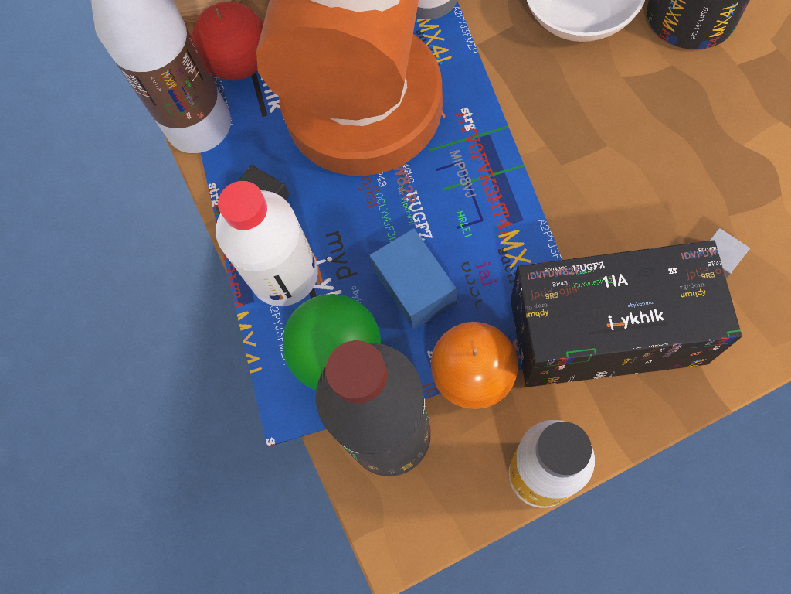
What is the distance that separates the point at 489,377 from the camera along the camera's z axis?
511 millimetres

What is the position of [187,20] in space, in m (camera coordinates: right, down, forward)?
(-0.197, -0.261, 0.703)

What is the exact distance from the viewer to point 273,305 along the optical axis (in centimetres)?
60.0

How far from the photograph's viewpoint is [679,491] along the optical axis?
1.182 meters

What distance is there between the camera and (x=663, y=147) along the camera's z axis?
623mm

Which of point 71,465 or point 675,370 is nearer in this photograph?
point 675,370

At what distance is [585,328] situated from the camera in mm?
497

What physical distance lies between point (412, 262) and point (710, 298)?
0.211 meters

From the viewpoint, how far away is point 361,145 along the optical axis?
23.77 inches

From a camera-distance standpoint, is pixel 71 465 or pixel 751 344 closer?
pixel 751 344

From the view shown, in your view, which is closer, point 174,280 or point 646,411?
point 646,411

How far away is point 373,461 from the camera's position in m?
0.468

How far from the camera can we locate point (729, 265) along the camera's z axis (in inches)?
21.87

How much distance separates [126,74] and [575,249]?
0.373m

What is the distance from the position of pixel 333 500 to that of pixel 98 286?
996 mm

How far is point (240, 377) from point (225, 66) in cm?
75.9

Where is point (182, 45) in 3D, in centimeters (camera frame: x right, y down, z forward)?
(-15.8, -18.6, 55.1)
